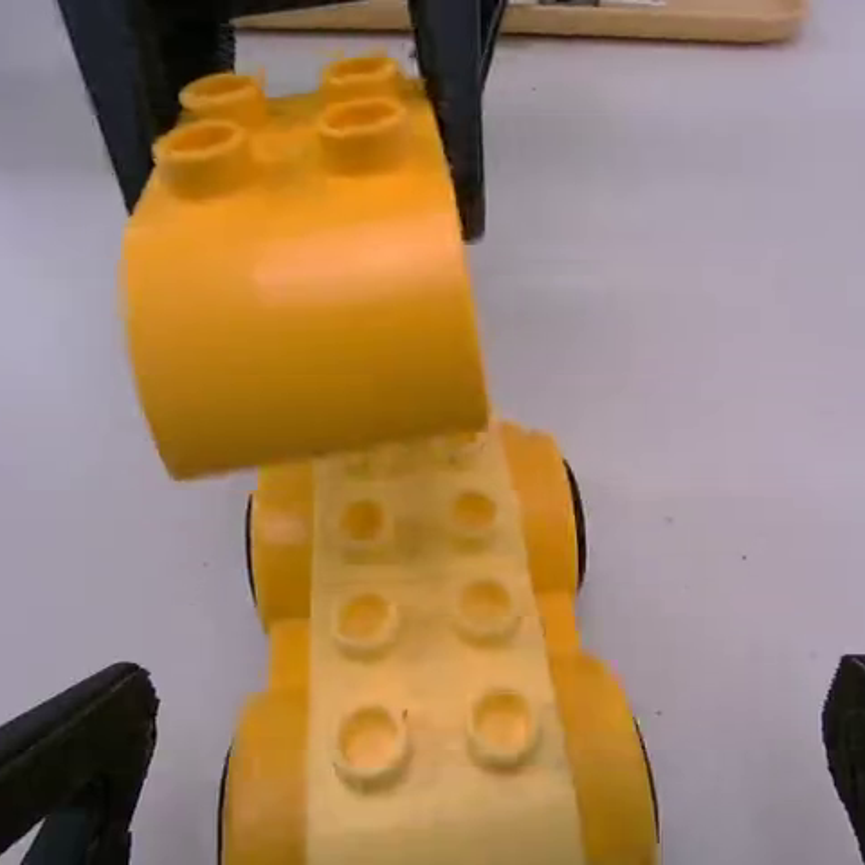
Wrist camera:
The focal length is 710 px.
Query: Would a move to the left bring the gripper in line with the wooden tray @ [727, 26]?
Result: no
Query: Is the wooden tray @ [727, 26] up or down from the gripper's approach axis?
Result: up
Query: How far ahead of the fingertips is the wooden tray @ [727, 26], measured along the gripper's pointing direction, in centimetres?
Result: 35.2 centimetres
